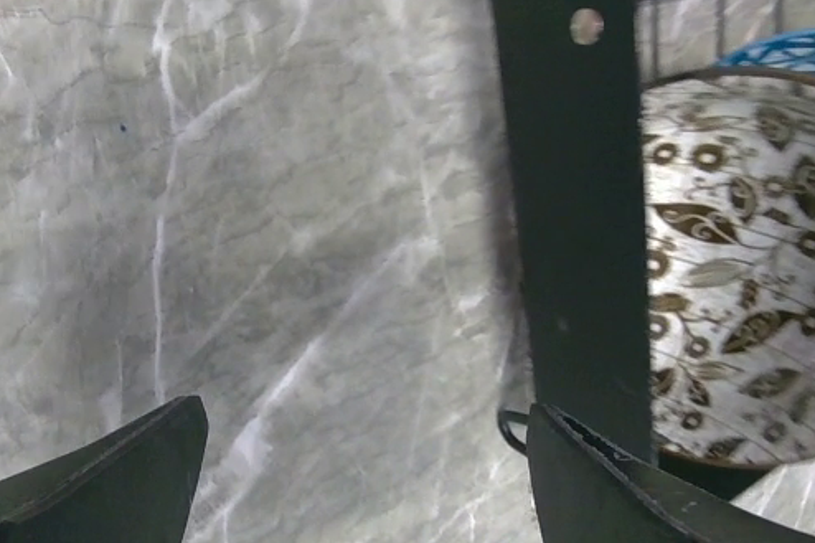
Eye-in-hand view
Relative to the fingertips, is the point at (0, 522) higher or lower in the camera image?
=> lower
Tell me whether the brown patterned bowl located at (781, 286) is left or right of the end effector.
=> right
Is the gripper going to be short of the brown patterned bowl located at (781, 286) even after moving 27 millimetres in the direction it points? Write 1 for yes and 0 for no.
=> 1
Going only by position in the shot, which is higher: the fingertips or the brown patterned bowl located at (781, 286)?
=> the brown patterned bowl located at (781, 286)
